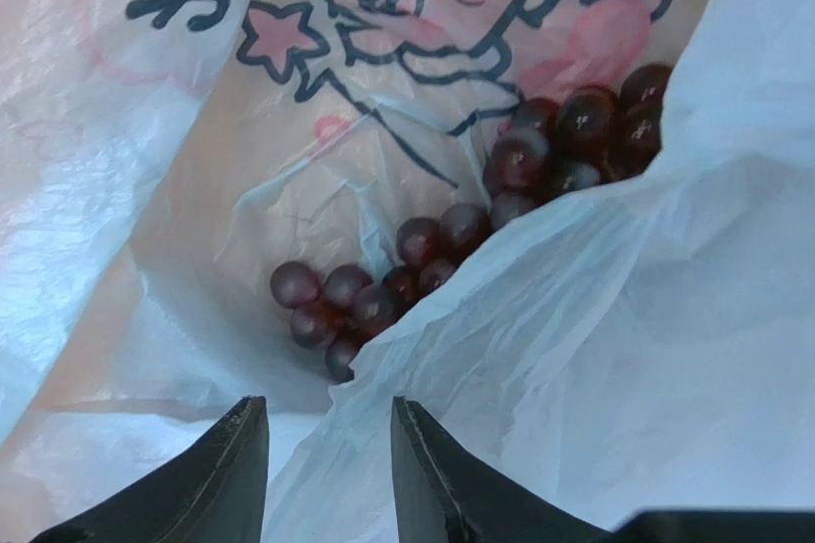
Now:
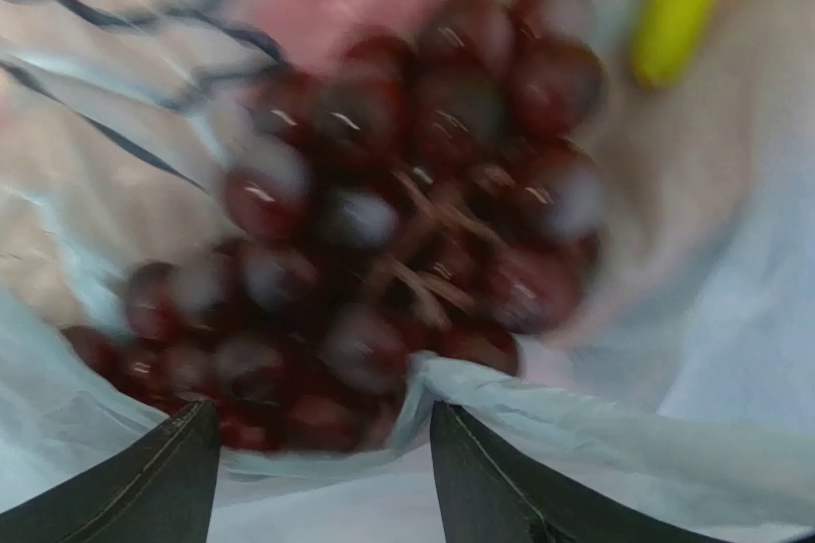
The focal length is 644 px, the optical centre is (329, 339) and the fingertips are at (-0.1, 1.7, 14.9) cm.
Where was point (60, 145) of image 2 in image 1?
[375, 153]
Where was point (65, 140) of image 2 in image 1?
[379, 151]
